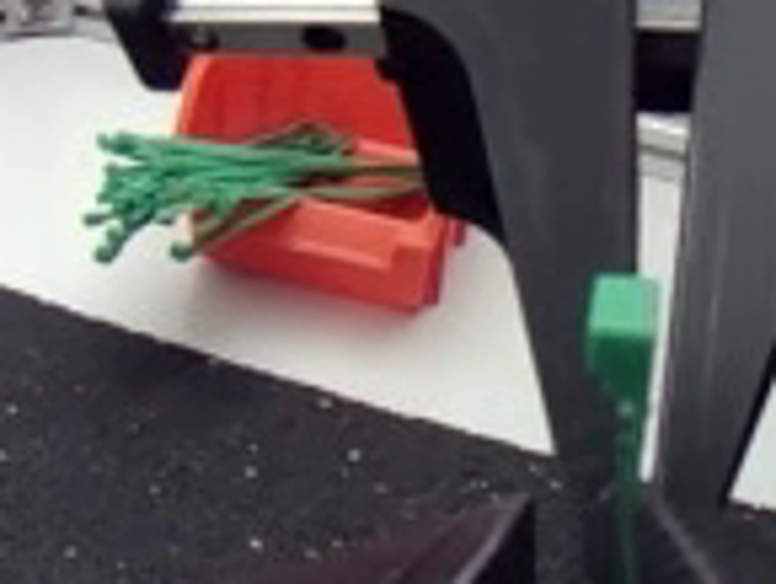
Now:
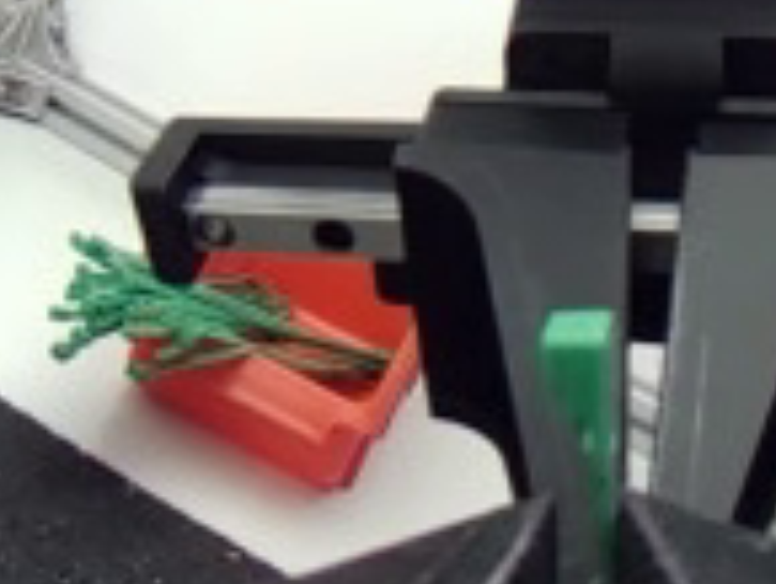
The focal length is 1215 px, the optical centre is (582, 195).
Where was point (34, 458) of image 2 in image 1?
[114, 361]
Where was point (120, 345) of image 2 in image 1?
[160, 231]
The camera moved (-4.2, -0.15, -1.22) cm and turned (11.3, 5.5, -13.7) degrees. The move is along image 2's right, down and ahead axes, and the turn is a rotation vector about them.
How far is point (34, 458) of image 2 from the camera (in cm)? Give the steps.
In image 1: (114, 361)
Lens distortion: too large to triangulate
Estimated depth ≈ 49.4 cm
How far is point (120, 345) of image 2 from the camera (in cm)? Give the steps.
In image 1: (160, 231)
Lens distortion: too large to triangulate
Estimated depth ≈ 64.3 cm
